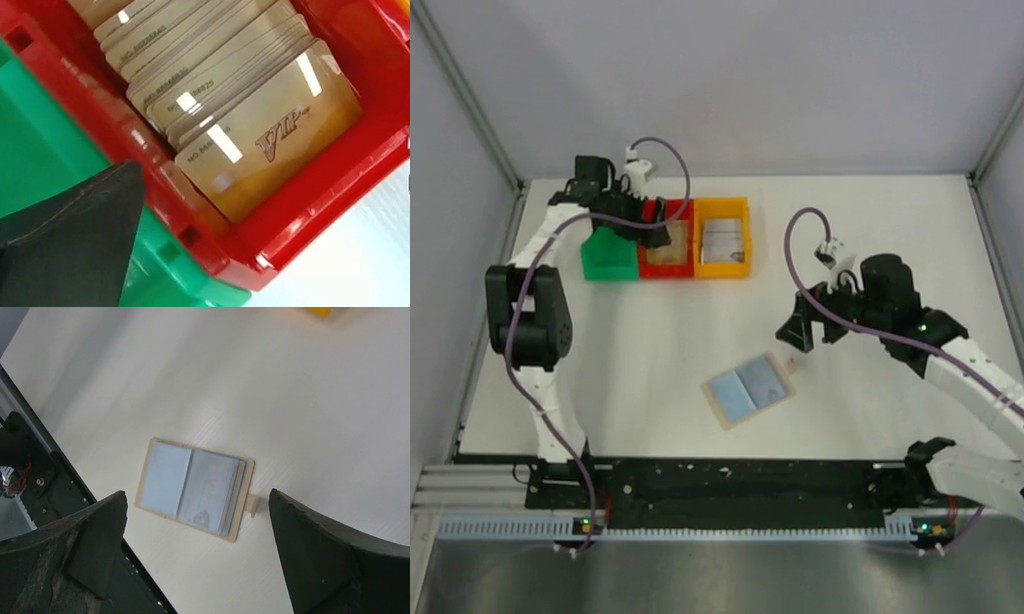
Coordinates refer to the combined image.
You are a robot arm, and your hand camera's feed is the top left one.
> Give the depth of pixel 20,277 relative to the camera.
~0.087 m
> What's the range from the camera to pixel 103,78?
~0.216 m
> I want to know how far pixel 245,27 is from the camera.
~0.216 m
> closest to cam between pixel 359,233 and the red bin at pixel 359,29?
the red bin at pixel 359,29
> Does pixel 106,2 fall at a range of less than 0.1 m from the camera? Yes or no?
no
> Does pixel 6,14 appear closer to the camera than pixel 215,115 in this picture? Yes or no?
yes
